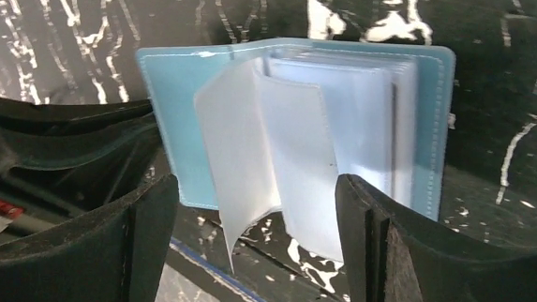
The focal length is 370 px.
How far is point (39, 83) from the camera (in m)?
0.367
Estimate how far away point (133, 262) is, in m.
0.098
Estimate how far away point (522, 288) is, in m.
0.047
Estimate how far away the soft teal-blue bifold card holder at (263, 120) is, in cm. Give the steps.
True size ≈ 14.9 cm
Edges: (163, 140), (443, 156)
Size in the image = √((443 − 163)² + (156 − 140)²) = 280 px
Depth = focal length × true size / size in the image = 370 × 14.9 / 280 = 19.7 cm
